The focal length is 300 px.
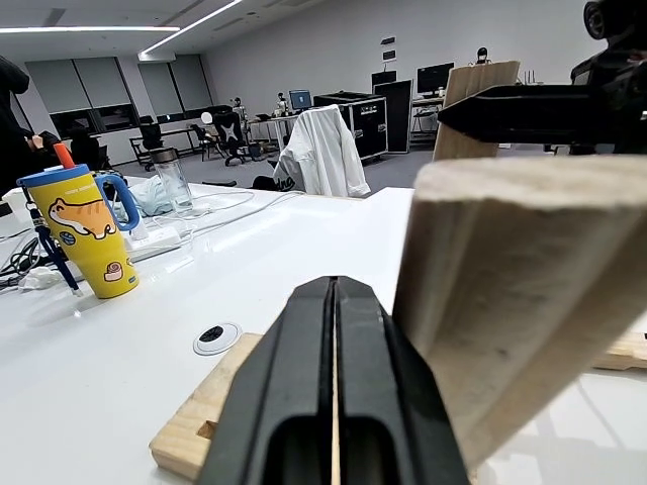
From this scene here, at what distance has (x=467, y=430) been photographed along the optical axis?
106mm

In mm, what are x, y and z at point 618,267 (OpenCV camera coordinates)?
(59, 0, 63)

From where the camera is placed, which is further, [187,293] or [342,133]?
[342,133]

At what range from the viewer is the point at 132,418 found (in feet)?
0.962

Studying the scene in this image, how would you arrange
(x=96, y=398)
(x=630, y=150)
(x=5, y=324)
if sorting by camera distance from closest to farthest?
1. (x=630, y=150)
2. (x=96, y=398)
3. (x=5, y=324)

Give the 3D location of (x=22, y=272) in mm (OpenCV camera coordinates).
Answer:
(-654, 16, 646)

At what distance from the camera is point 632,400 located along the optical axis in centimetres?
23.9

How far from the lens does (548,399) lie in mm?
87

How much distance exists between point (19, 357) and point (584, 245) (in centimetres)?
59.8

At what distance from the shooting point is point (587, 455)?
21.2 centimetres

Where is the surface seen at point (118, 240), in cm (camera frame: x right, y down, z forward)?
(-35.3, -4.0, 51.2)

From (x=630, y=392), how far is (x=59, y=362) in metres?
0.604

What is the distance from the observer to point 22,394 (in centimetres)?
34.2

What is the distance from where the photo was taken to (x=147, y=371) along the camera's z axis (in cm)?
34.7

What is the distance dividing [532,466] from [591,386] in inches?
3.89

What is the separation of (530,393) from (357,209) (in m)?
0.663

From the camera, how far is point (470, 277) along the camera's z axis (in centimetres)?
6.7

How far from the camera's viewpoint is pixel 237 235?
0.692 meters

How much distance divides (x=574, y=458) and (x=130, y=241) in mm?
752

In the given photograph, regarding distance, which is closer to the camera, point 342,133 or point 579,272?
point 579,272

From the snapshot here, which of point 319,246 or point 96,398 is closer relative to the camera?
point 96,398

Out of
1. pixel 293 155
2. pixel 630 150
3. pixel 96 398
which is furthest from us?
pixel 293 155

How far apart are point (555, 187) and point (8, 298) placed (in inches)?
33.07
